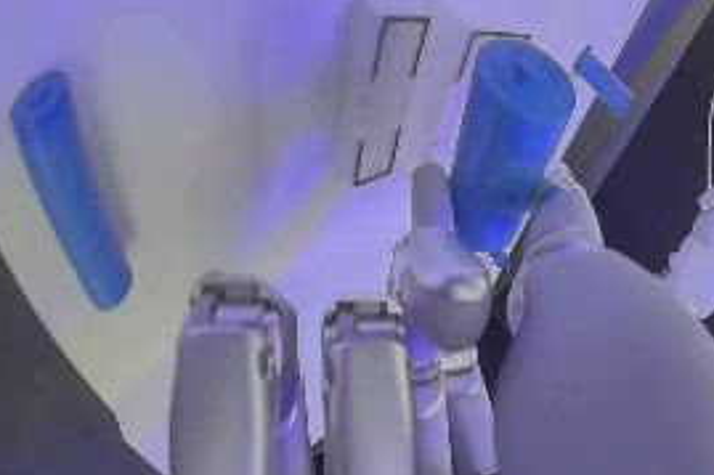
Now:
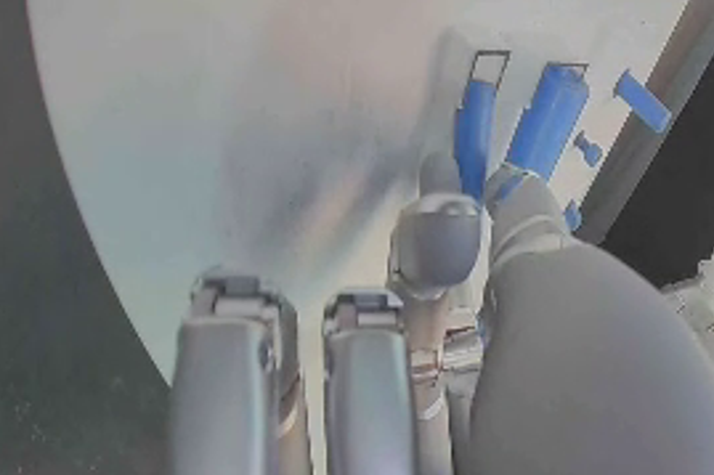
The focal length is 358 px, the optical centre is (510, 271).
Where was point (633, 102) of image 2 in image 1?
[598, 86]
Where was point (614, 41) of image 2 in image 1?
[574, 18]
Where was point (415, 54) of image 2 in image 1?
[318, 33]
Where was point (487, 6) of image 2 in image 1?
out of view
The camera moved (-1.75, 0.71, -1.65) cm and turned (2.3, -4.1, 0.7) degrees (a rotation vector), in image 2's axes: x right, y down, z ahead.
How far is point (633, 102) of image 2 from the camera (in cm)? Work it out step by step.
In image 1: (598, 86)
Lens distortion: too large to triangulate
Depth ~ 23.5 cm
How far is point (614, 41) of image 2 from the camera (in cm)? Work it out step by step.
In image 1: (574, 18)
Lens distortion: too large to triangulate
Depth ~ 20.8 cm
